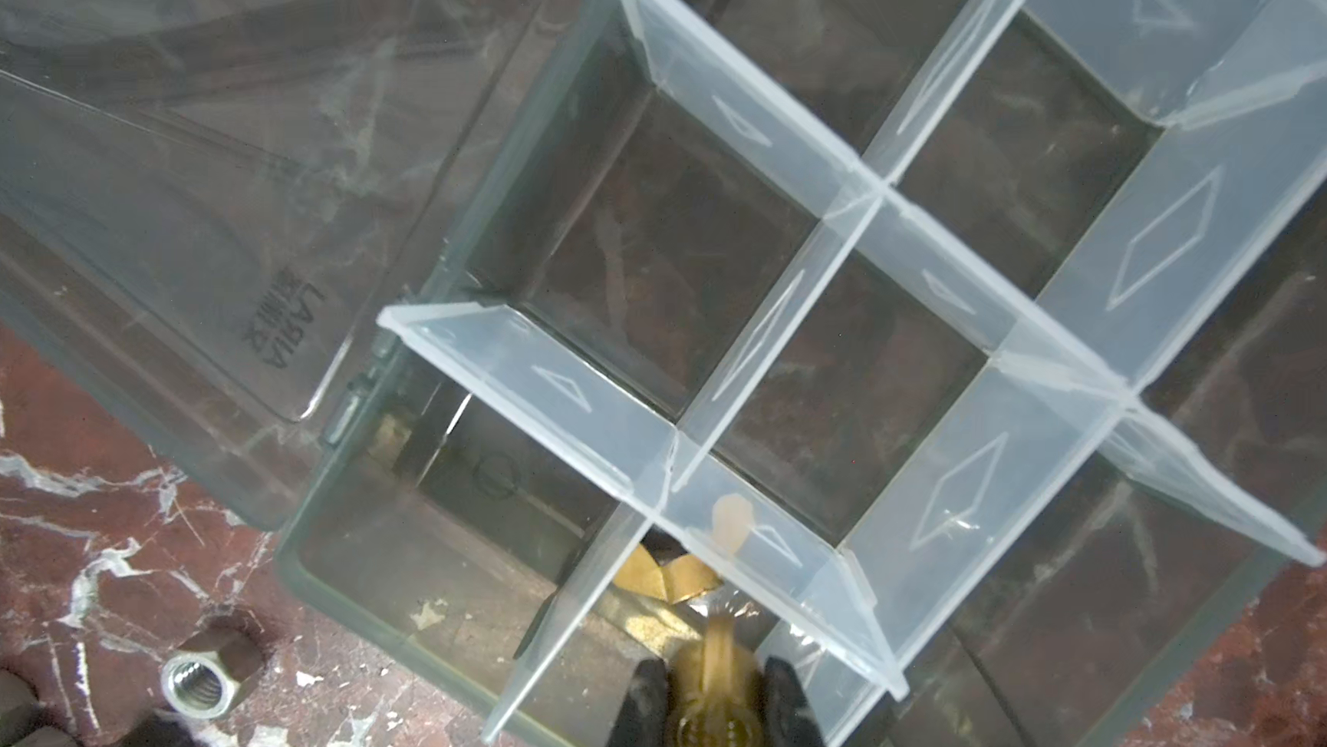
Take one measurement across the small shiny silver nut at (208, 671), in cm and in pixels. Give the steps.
Actual span: about 2.6 cm
Edge pixels: (182, 645), (239, 702)
Span in pixels = sqrt((239 - 182)^2 + (702 - 645)^2) = 81 px
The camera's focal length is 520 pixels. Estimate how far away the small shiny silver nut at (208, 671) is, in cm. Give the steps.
Depth = focal length * actual span / span in pixels = 520 * 2.6 / 81 = 16.7 cm
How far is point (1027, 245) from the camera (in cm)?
15.6
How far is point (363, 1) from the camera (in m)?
0.147
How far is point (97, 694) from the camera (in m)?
0.190
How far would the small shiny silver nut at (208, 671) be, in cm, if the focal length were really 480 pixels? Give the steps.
Depth = focal length * actual span / span in pixels = 480 * 2.6 / 81 = 15.4 cm
